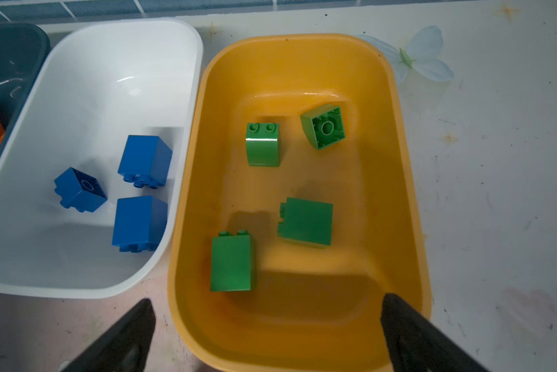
1. If this picture were projected onto a translucent screen, which side would the blue block near (78,188) be on for someone watching from behind it: left or right? Return JSON.
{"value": "right"}
2. Is the stray blue brick near (147,152) inside a full-height crop that spans from the image's right edge to the gripper? Return JSON.
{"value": "no"}
3. Sliding the green brick near (306,225) away from the stray blue brick near (147,152)? Push it right or left, as the camera sees it? Return JSON.
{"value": "right"}
4. With respect to the blue block near (78,188), does a rightward slide of the gripper in the camera image move it away from it or toward it? Return JSON.
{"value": "away from it"}
